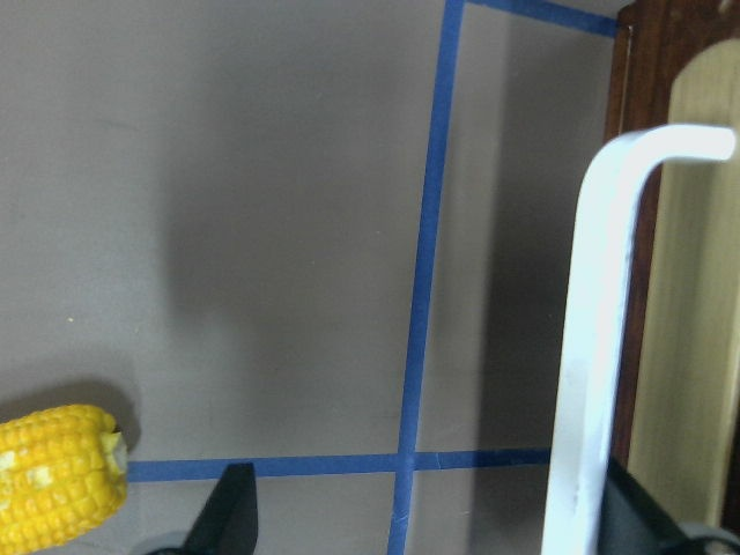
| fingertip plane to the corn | 3.3 cm |
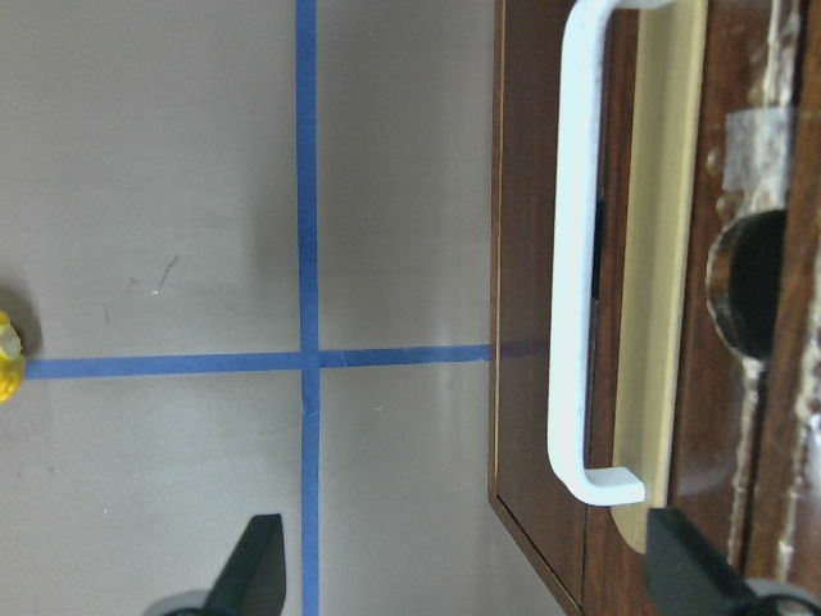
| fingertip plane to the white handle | 3.8 cm |
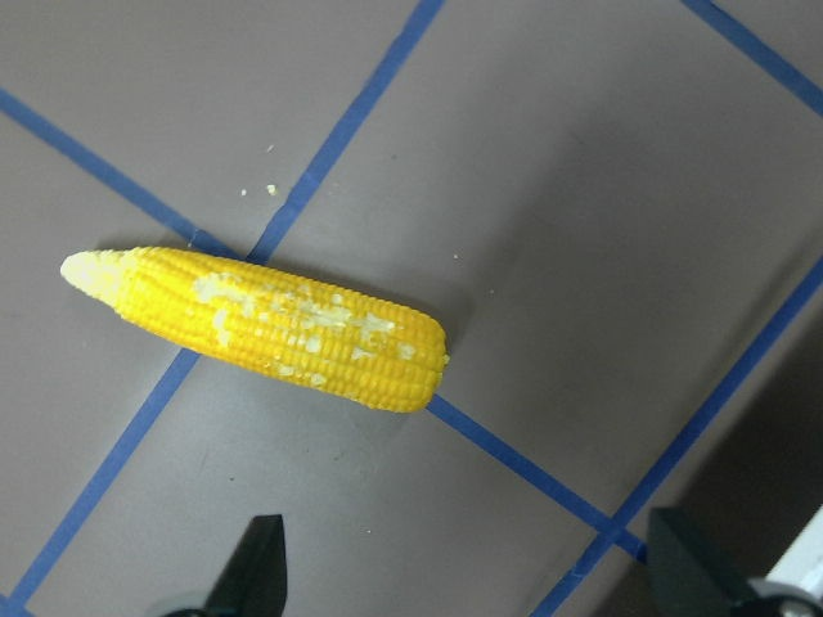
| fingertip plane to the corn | 10.8 cm |
